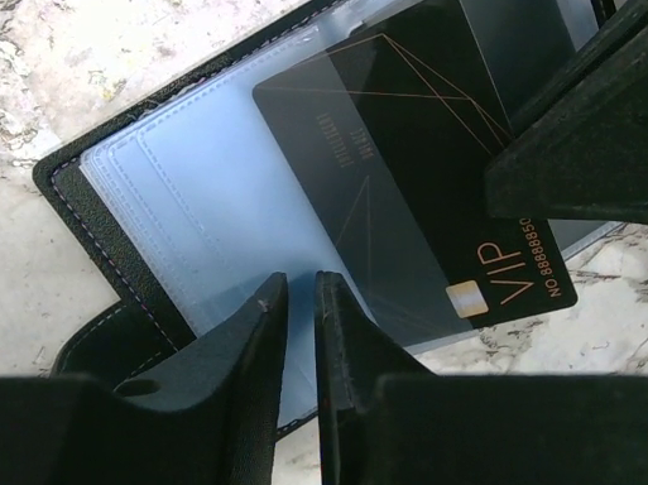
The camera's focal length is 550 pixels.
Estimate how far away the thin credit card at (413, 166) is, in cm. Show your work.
True size ≈ 8.5 cm
Edges: (351, 38), (491, 324)
Size in the image = √((491 − 351)² + (324 − 38)²) = 318 px
Depth = focal length × true size ÷ size in the image = 550 × 8.5 ÷ 318 = 14.7 cm
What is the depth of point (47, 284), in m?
0.144
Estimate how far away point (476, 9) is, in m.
0.142
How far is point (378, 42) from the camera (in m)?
0.133
